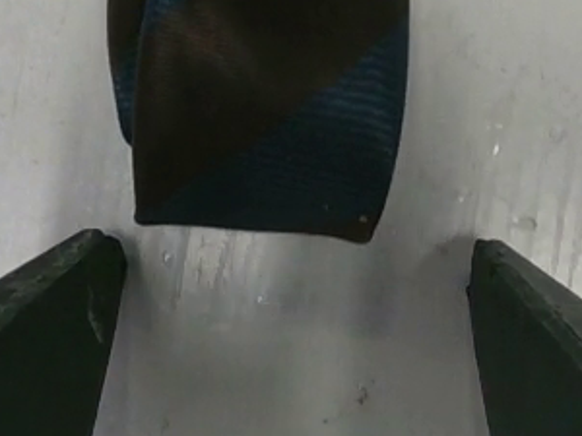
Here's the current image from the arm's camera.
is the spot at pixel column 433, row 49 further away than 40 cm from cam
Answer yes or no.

No

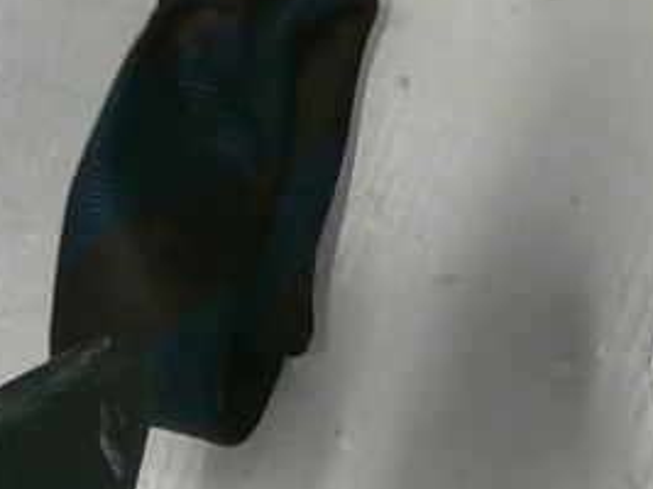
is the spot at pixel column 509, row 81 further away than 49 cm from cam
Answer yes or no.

No

